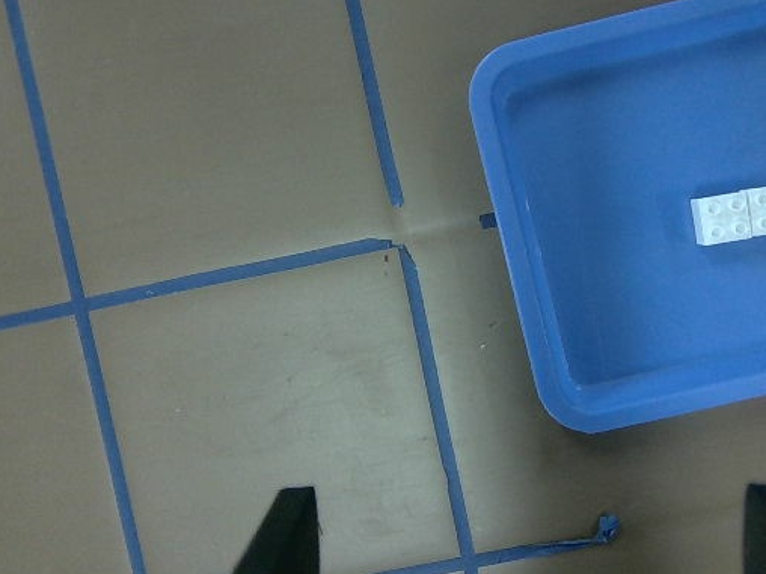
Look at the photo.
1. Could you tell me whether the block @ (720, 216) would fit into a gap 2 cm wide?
No
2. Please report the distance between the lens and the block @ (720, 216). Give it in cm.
Relative to the camera, the block @ (720, 216) sits at a depth of 47.2 cm.
